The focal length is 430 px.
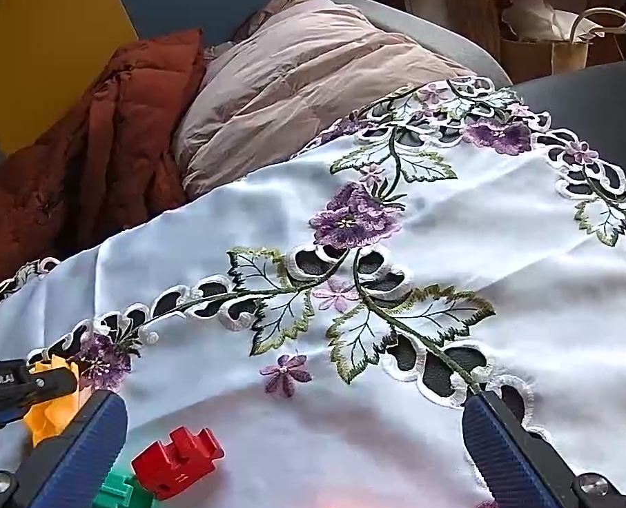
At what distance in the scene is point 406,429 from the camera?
0.630 feet

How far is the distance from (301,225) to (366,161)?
0.253 ft

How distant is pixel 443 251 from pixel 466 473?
0.449 ft

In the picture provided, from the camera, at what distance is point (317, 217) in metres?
0.31

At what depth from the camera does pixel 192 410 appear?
227 mm

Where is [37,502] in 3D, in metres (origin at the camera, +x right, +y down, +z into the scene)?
(-0.052, 0.047, 0.058)

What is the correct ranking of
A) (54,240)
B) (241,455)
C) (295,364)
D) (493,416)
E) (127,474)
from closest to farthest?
(493,416), (127,474), (241,455), (295,364), (54,240)

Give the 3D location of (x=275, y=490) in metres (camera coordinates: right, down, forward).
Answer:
(-0.018, 0.117, 0.187)

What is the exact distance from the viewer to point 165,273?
1.031 feet

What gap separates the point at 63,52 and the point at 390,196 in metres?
0.74

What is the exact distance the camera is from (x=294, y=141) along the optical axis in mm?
438

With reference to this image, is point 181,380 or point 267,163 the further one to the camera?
point 267,163

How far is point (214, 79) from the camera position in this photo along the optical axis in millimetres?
567

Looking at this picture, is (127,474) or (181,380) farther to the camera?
(181,380)

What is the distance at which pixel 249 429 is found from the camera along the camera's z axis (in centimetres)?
21.2

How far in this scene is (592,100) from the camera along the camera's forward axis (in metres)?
0.33

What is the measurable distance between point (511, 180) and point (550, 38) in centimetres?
66.2

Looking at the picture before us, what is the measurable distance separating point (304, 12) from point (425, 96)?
1.024 feet

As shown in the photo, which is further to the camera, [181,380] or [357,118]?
[357,118]

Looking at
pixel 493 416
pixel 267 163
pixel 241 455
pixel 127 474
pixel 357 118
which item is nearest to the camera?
pixel 493 416

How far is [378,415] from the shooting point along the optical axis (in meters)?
0.20

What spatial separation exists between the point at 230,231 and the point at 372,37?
0.32 meters

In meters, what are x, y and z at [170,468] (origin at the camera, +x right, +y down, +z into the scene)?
(-0.069, 0.105, 0.180)
